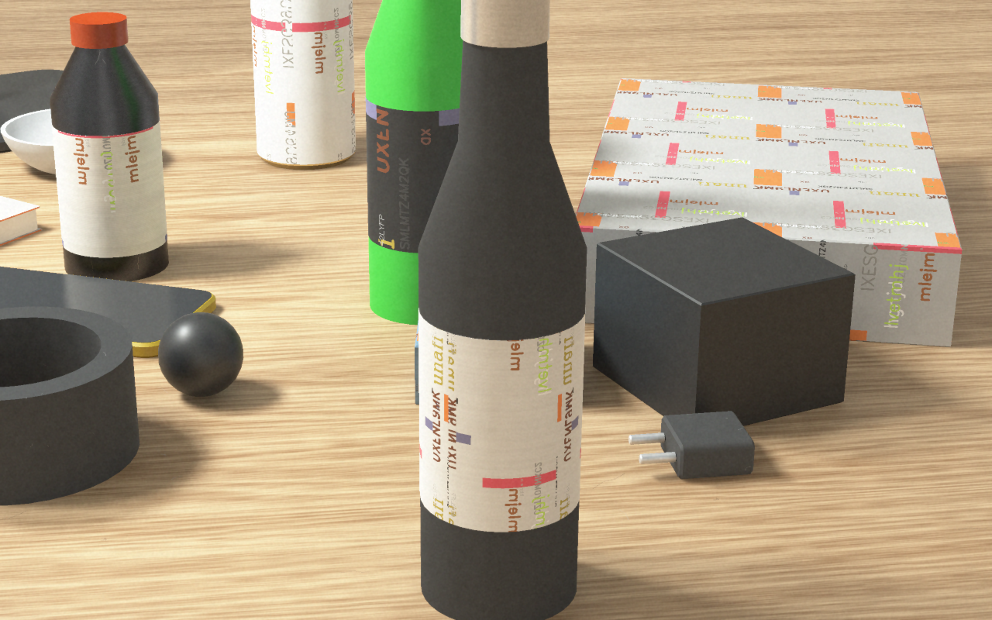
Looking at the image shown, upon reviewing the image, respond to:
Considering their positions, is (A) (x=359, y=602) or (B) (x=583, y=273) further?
(A) (x=359, y=602)

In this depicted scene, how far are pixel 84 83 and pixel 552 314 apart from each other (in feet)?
1.383

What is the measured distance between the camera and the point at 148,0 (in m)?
1.640

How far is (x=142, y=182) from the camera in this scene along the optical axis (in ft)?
3.145

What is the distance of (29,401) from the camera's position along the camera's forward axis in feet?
2.361

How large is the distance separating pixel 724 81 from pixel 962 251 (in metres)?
0.394

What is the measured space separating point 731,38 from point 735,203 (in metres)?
0.614

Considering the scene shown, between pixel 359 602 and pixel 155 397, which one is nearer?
pixel 359 602

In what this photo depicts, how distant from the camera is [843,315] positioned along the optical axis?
32.10 inches

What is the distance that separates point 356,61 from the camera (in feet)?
4.702

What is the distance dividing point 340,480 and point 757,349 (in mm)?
197

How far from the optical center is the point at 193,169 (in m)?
1.162

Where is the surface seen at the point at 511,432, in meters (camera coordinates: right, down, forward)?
(0.006, 0.043, 0.621)

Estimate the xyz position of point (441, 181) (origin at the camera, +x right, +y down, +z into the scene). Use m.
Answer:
(-0.028, -0.065, 0.890)

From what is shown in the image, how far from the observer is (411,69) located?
868 mm

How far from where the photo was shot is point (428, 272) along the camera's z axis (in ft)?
2.015

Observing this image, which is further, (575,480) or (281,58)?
(281,58)
